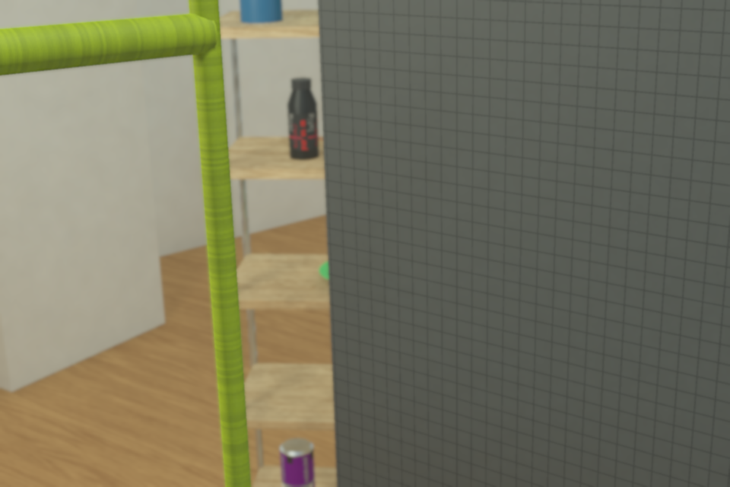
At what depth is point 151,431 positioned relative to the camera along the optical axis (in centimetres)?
249.6

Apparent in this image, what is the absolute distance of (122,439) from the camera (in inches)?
97.05

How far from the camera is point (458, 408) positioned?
2.195ft

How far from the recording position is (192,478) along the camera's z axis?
7.530 ft

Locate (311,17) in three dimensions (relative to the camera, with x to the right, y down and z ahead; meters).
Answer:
(-0.077, -0.322, 1.556)

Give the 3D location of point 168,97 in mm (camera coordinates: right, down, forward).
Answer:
(-642, -476, 3562)

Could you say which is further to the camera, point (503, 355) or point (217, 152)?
point (503, 355)

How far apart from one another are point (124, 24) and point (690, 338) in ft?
1.173

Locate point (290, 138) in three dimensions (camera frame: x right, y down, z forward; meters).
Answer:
(-0.107, -0.151, 1.573)

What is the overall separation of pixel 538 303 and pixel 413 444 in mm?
143

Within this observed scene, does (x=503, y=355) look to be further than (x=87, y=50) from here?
Yes

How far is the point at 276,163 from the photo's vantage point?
1562 mm

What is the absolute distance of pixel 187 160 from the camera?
3.662m

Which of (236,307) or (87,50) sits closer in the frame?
(87,50)

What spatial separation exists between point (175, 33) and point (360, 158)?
32.8 centimetres

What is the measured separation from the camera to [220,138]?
0.360 metres

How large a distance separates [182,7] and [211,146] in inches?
129.42

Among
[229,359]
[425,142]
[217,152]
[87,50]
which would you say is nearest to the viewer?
[87,50]

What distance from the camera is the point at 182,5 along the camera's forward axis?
351.6 cm

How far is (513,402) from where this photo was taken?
64.3 cm

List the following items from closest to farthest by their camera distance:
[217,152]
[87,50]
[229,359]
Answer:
[87,50] < [217,152] < [229,359]

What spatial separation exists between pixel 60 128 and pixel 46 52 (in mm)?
2485
